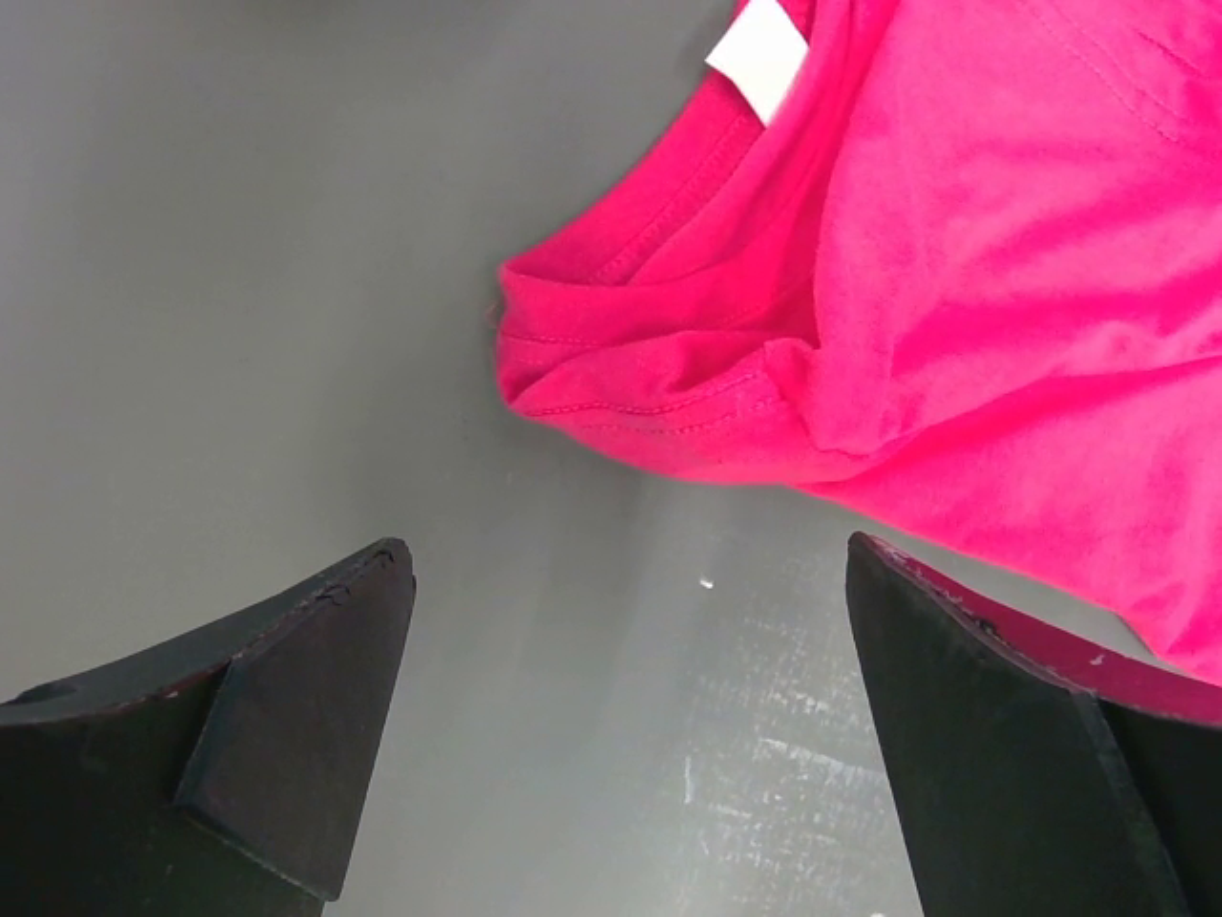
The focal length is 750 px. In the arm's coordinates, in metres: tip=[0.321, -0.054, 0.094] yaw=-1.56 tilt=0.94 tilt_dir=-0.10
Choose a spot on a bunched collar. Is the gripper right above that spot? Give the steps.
Bunched collar: at (650, 363)
Spot straight below the gripper: (593, 538)
Gap right in the picture: about 0.013 m
Gap up in the picture: about 0.048 m
Picture right, in the arm's axes = (cos(yaw), sin(yaw)) = (cos(-1.56), sin(-1.56)) = (0.011, -1.000)
Picture up, in the arm's axes = (-sin(yaw), cos(yaw)) = (1.000, 0.011)
Move = gap right * picture right + gap up * picture up = 0.013 * (0.011, -1.000) + 0.048 * (1.000, 0.011) = (0.048, -0.012) m
New position = tip + move = (0.321, -0.054) + (0.048, -0.012) = (0.369, -0.066) m
Distance to move = sqrt(0.048^2 + (-0.012)^2) = 0.049 m
Lined up (within 0.02 m)? 0.049 >= 0.02, so no
